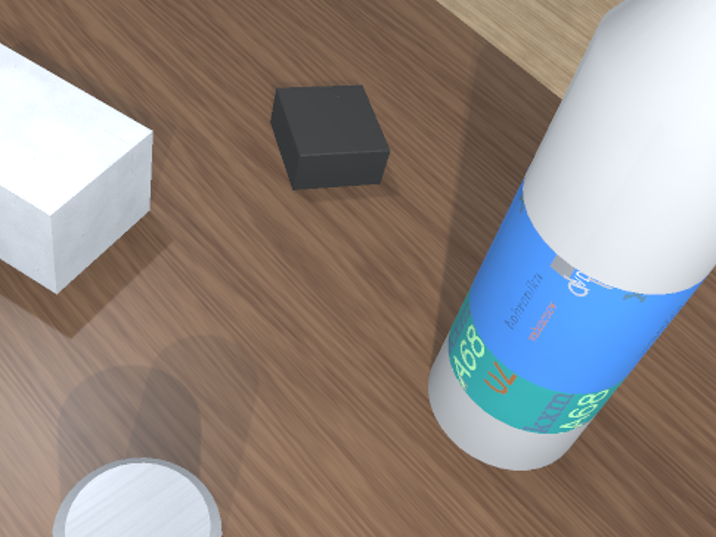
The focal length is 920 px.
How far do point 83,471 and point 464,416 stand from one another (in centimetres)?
19.1

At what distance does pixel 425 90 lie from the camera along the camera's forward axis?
674 mm

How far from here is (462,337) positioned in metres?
0.456

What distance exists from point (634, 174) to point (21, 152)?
12.01 inches

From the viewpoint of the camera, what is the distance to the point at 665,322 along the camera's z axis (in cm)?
39.8

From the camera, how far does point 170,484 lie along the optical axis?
0.300 metres

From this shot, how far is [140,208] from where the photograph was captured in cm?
53.6

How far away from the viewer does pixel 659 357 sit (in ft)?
1.828

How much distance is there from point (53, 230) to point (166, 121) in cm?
16.2

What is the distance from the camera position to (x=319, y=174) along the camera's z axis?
0.578 metres

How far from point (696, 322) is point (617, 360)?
0.198 m

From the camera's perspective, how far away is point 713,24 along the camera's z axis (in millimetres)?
301

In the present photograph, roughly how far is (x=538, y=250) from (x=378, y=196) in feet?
0.738

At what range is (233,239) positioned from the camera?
0.548 meters

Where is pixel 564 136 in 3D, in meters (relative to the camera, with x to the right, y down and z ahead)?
(0.079, -0.051, 0.355)

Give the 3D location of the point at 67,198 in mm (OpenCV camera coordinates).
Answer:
(-144, -35, 456)

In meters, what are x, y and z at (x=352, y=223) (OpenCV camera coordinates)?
(-0.004, -0.028, 0.575)

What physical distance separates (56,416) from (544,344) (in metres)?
0.239
